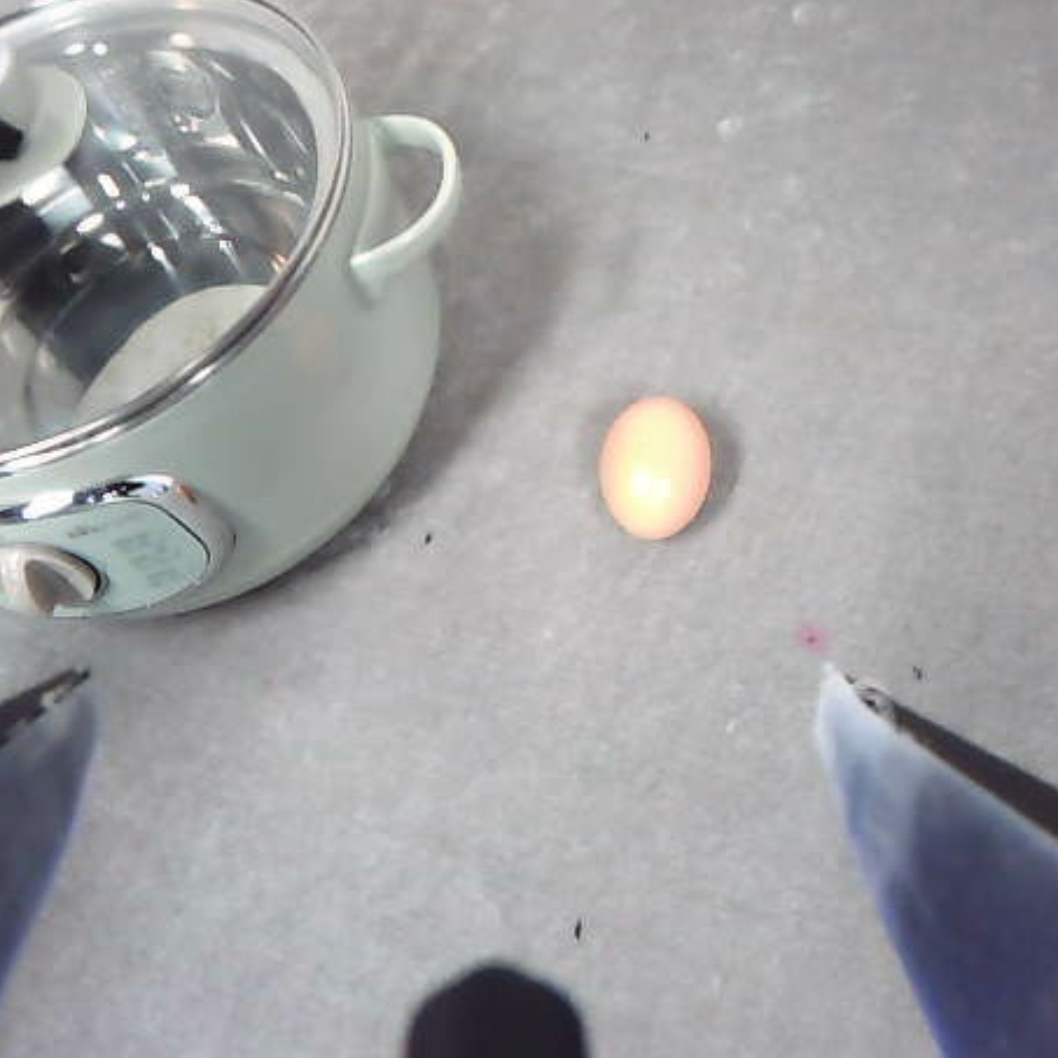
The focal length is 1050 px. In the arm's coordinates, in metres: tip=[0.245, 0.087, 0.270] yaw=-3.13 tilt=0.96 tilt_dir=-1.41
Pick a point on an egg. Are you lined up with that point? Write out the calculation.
Egg: at (655, 465)
Spot straight below the gripper: (636, 988)
Error right in the picture ≈ 0.024 m
Error up in the picture ≈ 0.171 m
Picture right, in the arm's axes = (cos(yaw), sin(yaw)) = (cos(-3.13), sin(-3.13)) = (-1.000, -0.012)
Picture up, in the arm's axes = (-sin(yaw), cos(yaw)) = (0.012, -1.000)
Move = error right × picture right + error up × picture up = 0.024 × (-1.000, -0.012) + 0.171 × (0.012, -1.000) = (-0.022, -0.171) m
New position = tip + move = (0.245, 0.087) + (-0.022, -0.171) = (0.223, -0.084) m
Distance to move = √((-0.022)² + (-0.171)²) = 0.172 m
Lined up (within 0.02 m)? 0.172 ≥ 0.02, so no
